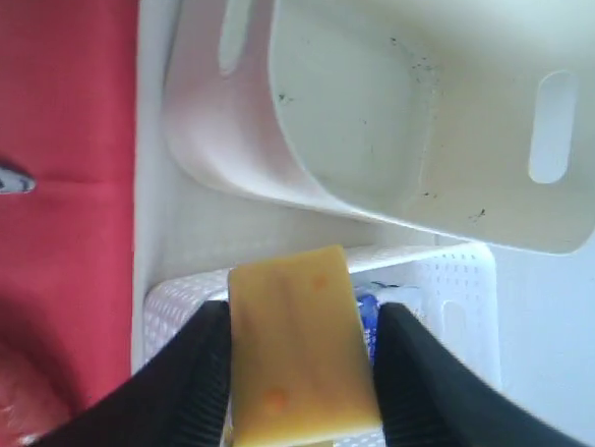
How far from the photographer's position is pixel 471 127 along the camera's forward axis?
385mm

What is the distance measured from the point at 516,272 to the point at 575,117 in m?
0.115

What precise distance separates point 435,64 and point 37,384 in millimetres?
357

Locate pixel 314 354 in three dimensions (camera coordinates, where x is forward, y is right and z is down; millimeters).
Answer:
(110, 4, 28)

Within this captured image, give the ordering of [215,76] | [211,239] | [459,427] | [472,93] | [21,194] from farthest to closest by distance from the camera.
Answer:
1. [472,93]
2. [211,239]
3. [21,194]
4. [215,76]
5. [459,427]

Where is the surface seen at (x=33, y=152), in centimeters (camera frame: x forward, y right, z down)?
(25.3, -13.2, -3.6)

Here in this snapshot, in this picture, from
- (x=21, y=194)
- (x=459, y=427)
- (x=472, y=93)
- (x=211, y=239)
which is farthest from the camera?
(x=472, y=93)

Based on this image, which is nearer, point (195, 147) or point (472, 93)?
point (195, 147)

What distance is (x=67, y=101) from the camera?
0.260 m

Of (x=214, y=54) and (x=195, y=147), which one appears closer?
(x=214, y=54)

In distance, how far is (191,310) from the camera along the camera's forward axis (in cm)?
22.4

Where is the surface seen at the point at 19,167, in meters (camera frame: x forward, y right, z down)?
(0.250, -0.137, -0.028)

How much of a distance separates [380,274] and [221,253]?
0.443 feet

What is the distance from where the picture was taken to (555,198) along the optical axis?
0.317 m

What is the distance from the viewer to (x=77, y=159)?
263 mm

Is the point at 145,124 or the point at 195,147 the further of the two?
the point at 145,124

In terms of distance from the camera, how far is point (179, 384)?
0.268 ft

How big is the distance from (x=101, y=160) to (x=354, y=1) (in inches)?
8.49

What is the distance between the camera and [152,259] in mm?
295

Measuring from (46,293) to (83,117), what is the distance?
3.64 inches

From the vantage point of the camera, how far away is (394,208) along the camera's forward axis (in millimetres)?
398

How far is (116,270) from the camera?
27.4 cm

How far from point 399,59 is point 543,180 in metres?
0.146
